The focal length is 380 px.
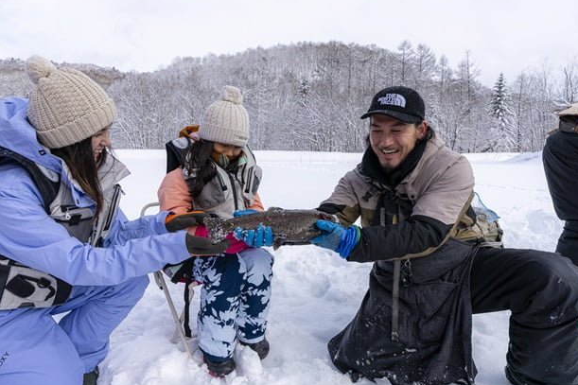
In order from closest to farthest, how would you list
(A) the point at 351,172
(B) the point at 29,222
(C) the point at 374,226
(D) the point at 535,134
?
(B) the point at 29,222, (C) the point at 374,226, (A) the point at 351,172, (D) the point at 535,134

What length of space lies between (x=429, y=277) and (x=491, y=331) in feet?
3.10

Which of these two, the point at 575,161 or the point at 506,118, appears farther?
the point at 506,118

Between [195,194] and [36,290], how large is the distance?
1112 millimetres

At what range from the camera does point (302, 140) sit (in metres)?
38.2

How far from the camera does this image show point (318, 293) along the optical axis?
3.49m

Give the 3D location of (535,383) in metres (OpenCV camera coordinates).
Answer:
(1.25, 0.97, 2.03)

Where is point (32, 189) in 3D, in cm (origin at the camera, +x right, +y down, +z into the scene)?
(-131, -1, 189)

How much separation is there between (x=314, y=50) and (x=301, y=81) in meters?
24.3

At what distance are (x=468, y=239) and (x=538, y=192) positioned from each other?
7.29 meters

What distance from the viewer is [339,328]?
2926 millimetres

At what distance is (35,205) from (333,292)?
2435 millimetres

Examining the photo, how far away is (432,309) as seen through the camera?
2.23 metres

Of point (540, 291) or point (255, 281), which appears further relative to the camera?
point (255, 281)

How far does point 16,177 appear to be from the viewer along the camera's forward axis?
6.09 feet

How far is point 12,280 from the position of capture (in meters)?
1.91

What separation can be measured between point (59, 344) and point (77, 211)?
0.76m

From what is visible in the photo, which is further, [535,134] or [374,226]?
[535,134]

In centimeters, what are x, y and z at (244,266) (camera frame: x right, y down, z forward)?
(-29, 47, 246)

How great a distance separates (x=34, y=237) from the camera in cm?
184

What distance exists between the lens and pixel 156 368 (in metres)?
2.25

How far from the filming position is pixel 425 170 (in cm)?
226

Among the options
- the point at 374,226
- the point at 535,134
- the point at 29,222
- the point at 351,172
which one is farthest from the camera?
the point at 535,134
